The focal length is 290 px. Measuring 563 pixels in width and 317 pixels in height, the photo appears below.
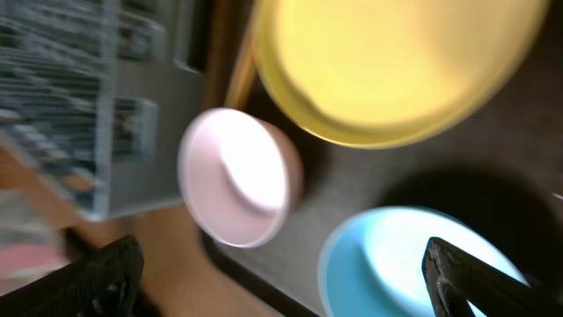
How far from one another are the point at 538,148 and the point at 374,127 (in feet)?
0.32

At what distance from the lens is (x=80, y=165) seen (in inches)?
14.72

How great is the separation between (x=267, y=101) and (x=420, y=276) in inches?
7.50

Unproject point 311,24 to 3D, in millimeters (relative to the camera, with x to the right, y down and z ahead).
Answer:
(27, -108, 232)

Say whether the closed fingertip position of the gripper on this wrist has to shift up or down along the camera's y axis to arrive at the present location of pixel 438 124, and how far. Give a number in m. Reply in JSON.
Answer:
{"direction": "up", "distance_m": 0.055}

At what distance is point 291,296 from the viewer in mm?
281

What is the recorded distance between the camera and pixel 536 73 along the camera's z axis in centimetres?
16.4

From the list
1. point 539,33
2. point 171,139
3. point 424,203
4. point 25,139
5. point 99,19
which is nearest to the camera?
point 539,33

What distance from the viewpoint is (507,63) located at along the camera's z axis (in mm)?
155

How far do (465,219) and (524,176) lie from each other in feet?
0.14

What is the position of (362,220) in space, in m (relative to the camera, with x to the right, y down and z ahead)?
(0.057, 0.043, 0.194)

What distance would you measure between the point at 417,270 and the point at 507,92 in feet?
0.44

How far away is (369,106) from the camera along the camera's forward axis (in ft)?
0.71

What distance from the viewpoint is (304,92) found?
0.24 metres

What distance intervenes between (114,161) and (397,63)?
0.26 m

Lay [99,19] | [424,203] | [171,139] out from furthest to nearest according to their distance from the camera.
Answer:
[99,19] > [171,139] > [424,203]

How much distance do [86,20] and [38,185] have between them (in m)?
0.44

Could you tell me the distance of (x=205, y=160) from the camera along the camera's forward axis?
0.29 m

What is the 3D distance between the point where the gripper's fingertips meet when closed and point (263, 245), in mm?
207

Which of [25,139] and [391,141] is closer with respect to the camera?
[391,141]

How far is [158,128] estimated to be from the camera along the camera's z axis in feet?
0.95

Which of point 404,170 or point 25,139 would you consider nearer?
point 404,170

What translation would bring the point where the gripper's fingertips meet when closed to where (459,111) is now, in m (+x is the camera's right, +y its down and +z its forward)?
(0.108, -0.062, 0.074)

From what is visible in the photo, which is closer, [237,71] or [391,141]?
[391,141]

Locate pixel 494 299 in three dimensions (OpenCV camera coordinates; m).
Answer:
(0.049, 0.033, 0.065)

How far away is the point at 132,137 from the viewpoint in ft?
0.90

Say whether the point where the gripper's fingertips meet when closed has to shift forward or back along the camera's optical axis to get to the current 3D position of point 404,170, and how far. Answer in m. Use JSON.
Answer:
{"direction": "forward", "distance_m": 0.115}
